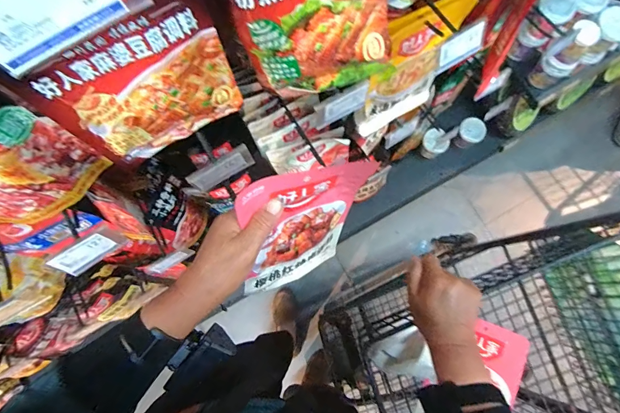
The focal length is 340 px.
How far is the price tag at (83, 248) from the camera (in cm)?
40.9
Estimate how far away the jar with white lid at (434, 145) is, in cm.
119.9
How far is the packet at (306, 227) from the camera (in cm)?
43.2
